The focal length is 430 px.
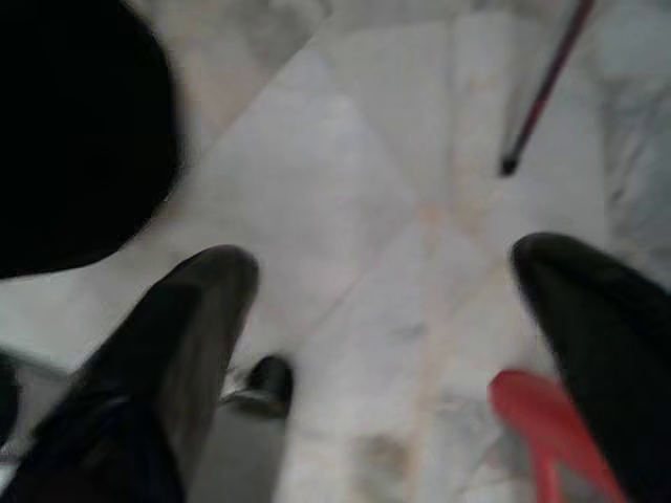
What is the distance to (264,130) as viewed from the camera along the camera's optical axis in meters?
0.644

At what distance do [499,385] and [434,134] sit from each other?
15.06 inches

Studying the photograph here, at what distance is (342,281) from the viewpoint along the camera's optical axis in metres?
0.634

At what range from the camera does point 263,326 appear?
2.084 ft

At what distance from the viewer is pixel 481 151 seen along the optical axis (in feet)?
2.097

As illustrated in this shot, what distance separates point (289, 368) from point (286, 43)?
19.62 inches

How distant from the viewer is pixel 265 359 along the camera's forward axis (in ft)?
2.033

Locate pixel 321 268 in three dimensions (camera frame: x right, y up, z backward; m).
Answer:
(-0.027, -0.035, -0.635)

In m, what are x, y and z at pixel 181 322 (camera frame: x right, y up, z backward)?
(-0.025, -0.012, -0.067)

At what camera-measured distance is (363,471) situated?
0.625 metres

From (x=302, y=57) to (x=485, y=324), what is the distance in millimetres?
495

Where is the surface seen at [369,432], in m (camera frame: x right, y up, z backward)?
(0.046, -0.279, -0.627)

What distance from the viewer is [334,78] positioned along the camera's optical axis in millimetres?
647

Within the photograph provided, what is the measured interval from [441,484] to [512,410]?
17.0 centimetres

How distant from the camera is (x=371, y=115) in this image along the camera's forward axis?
644 millimetres

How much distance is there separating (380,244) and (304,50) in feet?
1.059

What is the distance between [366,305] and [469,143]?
0.292 meters

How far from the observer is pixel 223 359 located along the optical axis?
3.14 inches
